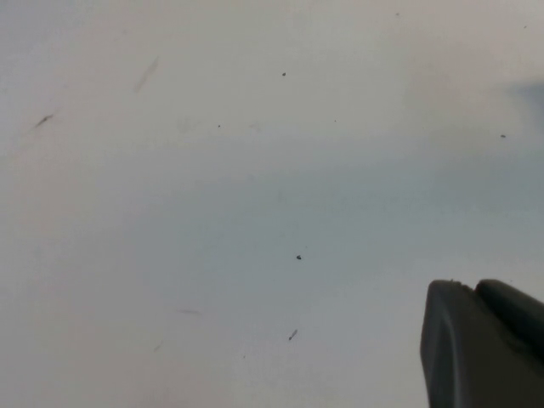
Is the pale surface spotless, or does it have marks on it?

It has small dark specks and faint scuffs on it.

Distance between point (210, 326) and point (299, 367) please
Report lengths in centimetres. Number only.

6

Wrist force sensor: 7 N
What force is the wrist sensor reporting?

7 N

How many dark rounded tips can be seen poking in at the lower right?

Two

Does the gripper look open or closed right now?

Closed

